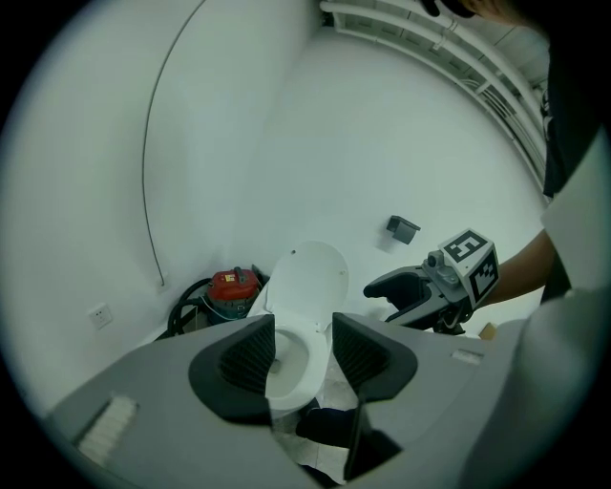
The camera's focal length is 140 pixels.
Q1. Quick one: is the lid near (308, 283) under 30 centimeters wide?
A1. no

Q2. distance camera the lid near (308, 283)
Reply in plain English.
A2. Relative to the camera, the lid near (308, 283) sits at a depth of 0.664 meters.

